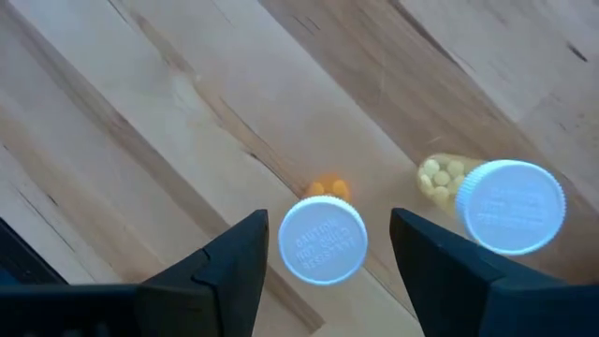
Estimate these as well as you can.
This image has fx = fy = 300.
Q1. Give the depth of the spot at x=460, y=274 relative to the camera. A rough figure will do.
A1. The spot at x=460, y=274 sits about 67 mm away.

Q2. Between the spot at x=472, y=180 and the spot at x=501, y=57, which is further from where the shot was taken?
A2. The spot at x=501, y=57, I'd say.

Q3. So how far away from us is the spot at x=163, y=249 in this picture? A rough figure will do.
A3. 163 mm from the camera.

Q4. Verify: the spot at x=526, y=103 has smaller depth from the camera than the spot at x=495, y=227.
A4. No.

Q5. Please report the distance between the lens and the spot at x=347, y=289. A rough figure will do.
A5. I'd say 158 mm.

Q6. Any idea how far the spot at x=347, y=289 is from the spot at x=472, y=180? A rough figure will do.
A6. 98 mm

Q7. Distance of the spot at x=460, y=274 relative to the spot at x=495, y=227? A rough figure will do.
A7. approx 25 mm

